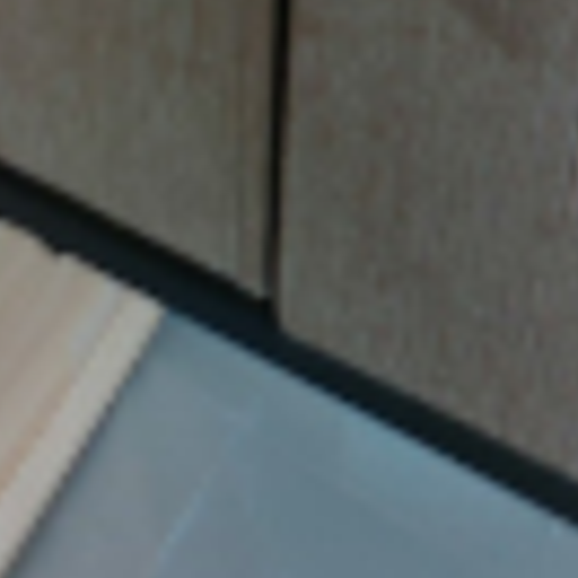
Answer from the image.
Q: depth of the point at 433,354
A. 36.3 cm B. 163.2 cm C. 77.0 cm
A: A. 36.3 cm
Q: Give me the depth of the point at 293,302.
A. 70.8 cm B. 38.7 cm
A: B. 38.7 cm
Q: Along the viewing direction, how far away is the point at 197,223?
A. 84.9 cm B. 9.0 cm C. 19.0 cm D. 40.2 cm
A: D. 40.2 cm
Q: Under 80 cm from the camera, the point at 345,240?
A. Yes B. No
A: A. Yes
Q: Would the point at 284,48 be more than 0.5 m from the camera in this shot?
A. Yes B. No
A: B. No
